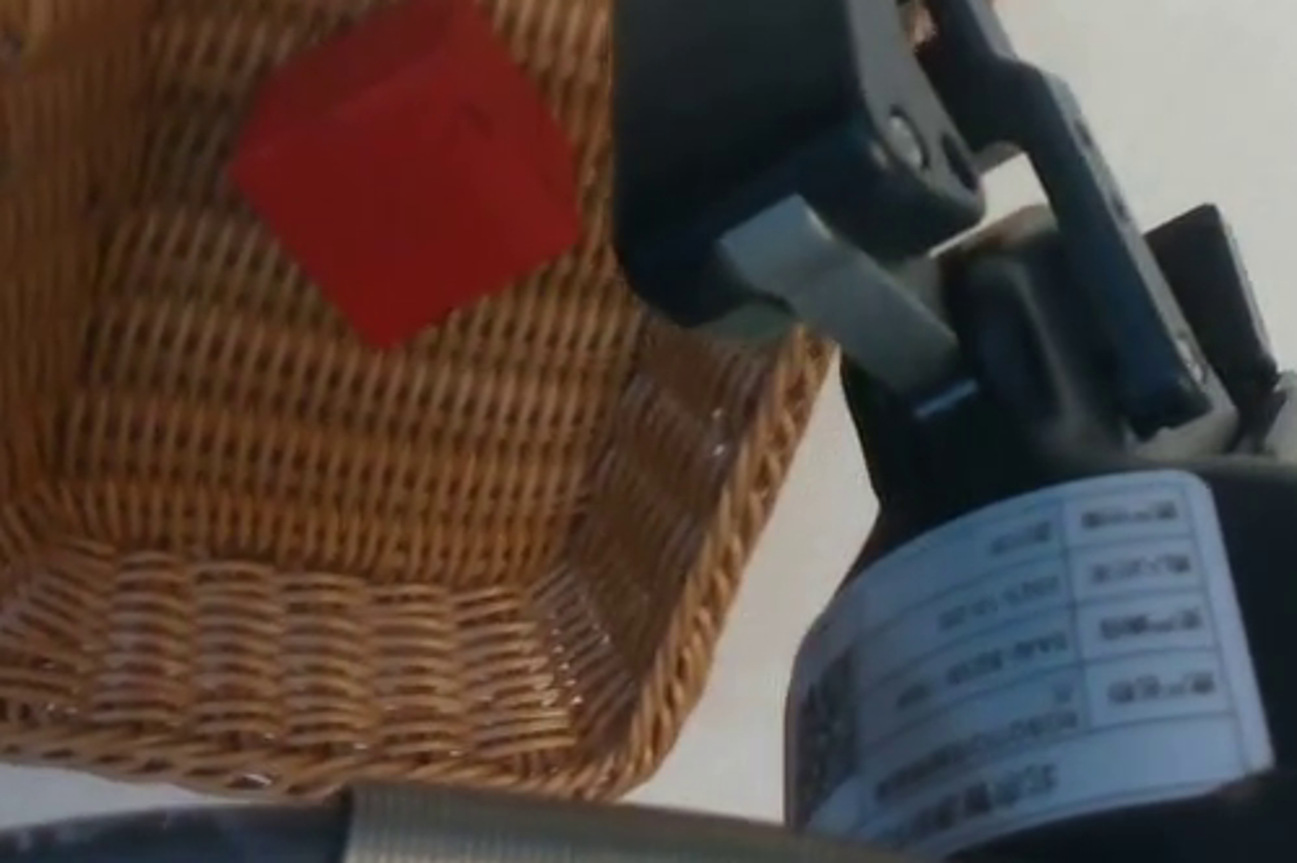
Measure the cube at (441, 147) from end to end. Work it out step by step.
Physical size ~ 6.6 cm
Edges: (282, 245), (537, 89)
Apparent size = sqrt((537 - 282)**2 + (245 - 89)**2) = 299 px
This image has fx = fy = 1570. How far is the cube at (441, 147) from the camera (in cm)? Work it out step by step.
Depth = focal length * physical size / apparent size = 1570 * 6.6 / 299 = 34.7 cm
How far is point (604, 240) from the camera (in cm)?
38.4
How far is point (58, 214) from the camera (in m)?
0.341
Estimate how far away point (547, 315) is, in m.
0.391
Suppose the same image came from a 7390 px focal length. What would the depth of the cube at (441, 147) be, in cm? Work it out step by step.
Depth = focal length * physical size / apparent size = 7390 * 6.6 / 299 = 163.1 cm
